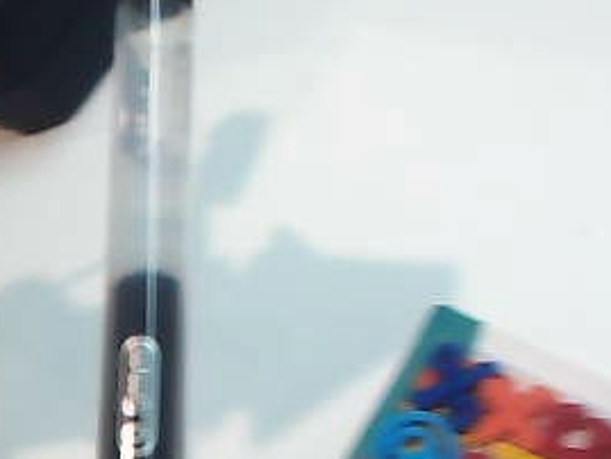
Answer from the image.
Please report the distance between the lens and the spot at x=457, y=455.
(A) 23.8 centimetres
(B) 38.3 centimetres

B

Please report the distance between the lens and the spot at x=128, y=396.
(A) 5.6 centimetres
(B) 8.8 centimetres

B

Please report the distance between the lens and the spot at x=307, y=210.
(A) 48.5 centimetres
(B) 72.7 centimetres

A

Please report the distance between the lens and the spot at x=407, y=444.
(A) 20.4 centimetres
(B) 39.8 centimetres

B

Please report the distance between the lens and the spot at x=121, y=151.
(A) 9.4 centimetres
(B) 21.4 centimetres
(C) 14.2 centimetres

A

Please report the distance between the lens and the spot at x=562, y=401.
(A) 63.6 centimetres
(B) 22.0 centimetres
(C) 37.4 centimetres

C

